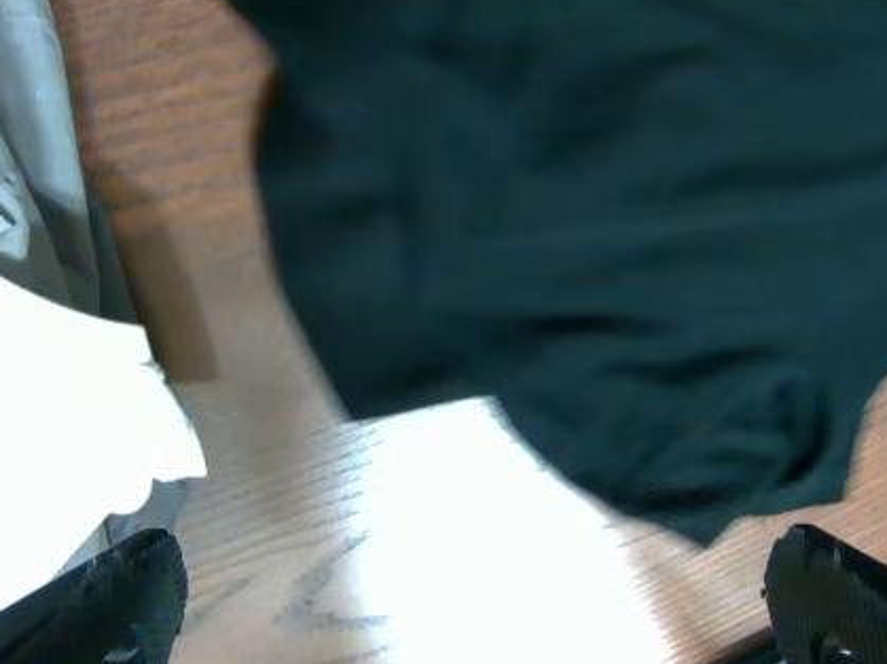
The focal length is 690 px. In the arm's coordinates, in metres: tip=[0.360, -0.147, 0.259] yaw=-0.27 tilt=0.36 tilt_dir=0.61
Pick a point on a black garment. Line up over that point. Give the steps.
Black garment: pixel (665, 168)
Spot straight below the gripper: (356, 291)
Offset right in the image ≈ 0.165 m
Offset up in the image ≈ 0.065 m
Image right, in the arm's axes = (cos(yaw), sin(yaw)) = (cos(-0.27), sin(-0.27)) = (0.964, -0.267)
Image up, in the arm's axes = (-sin(yaw), cos(yaw)) = (0.267, 0.964)
Move = offset right × image right + offset up × image up = 0.165 × (0.964, -0.267) + 0.065 × (0.267, 0.964) = (0.176, 0.019) m
Goal = tip + move = (0.360, -0.147) + (0.176, 0.019) = (0.536, -0.128) m
Distance to move = √(0.176² + 0.019²) = 0.177 m
Lined up before the move (within 0.02 m)? 0.177 ≥ 0.02, so no
